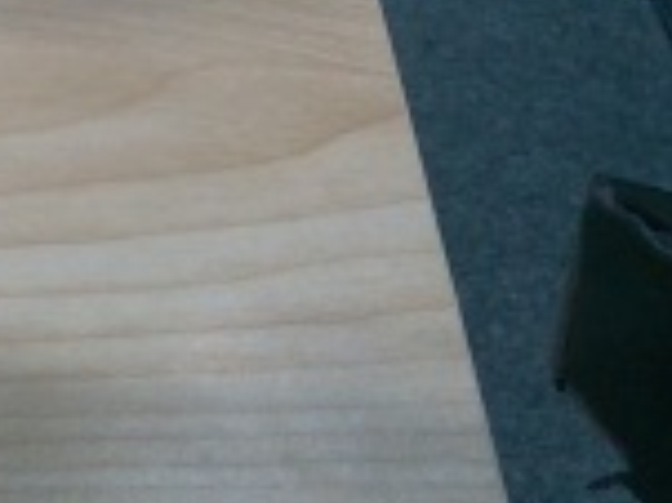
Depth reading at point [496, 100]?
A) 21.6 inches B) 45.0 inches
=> B
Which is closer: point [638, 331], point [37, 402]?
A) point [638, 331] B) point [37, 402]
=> A
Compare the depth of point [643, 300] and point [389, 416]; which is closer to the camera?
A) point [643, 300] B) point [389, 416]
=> A
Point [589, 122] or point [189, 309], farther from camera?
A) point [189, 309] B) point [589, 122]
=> B
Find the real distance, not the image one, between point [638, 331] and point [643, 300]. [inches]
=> 0.1 inches
